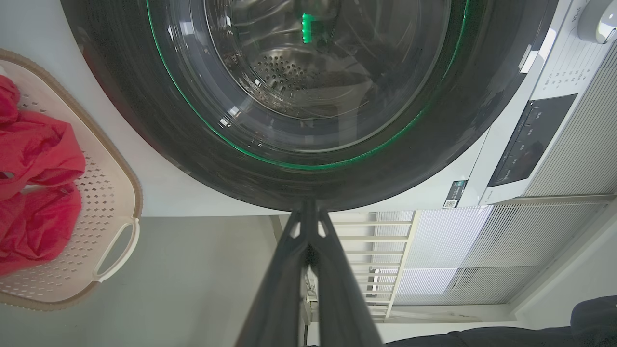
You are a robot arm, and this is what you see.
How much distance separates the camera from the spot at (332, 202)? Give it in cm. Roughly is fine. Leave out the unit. 35
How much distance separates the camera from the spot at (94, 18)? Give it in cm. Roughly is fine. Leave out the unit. 23
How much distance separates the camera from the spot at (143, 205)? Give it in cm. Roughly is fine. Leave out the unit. 46
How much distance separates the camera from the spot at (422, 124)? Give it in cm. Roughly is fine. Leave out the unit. 29
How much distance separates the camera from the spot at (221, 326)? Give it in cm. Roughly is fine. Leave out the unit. 88
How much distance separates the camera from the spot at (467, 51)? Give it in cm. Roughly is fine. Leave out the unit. 24
